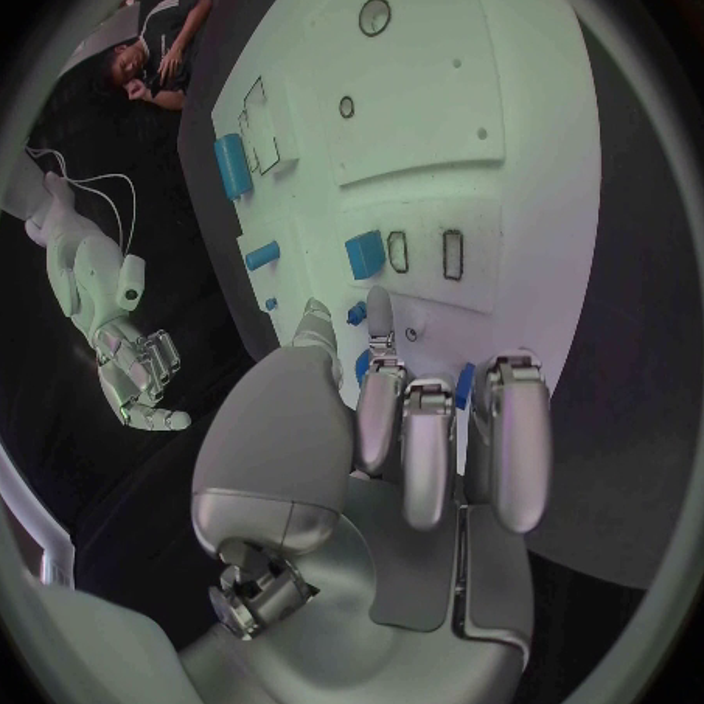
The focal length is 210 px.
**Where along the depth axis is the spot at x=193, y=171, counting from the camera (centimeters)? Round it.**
approx. 34 cm

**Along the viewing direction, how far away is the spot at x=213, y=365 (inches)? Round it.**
approx. 41 in

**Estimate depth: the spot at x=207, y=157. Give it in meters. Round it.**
approx. 0.27 m

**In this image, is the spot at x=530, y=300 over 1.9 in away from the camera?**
yes

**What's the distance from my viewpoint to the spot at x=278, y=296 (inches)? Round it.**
approx. 11 in

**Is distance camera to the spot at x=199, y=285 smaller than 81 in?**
yes

